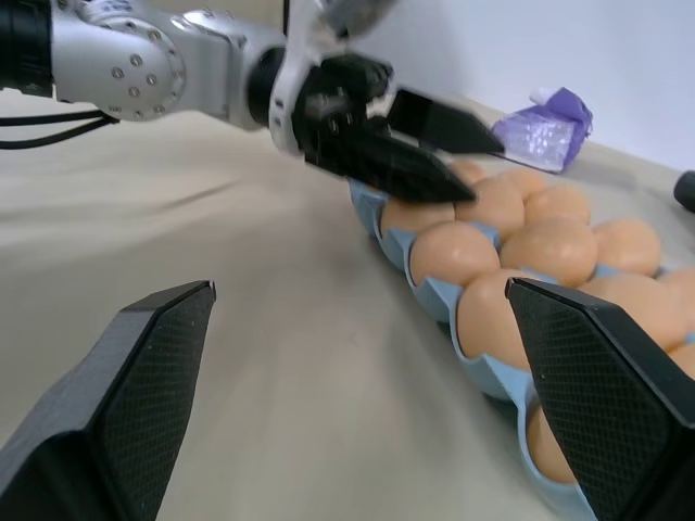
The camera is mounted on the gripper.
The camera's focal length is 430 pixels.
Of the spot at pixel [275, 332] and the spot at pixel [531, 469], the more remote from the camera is the spot at pixel [275, 332].
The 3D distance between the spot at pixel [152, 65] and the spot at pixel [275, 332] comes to 16 cm.
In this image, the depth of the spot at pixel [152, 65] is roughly 23 cm.
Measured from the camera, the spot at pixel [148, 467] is 7 cm away.
